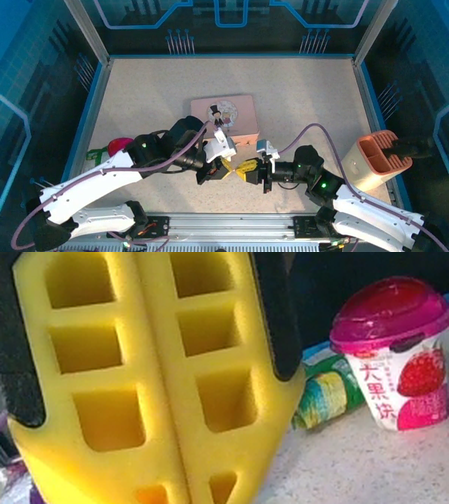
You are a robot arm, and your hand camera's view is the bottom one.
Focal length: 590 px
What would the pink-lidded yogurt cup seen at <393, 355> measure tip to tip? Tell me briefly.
Probably 5.0 inches.
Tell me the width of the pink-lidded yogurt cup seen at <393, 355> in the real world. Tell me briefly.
Around 3.4 inches across.
